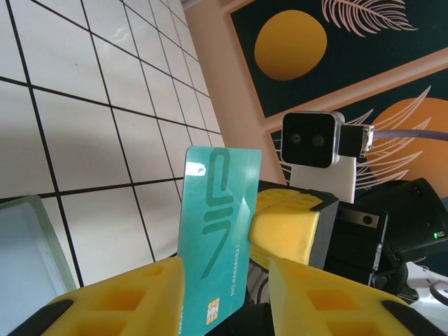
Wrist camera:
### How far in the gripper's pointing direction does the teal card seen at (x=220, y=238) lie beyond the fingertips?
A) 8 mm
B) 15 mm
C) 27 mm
C)

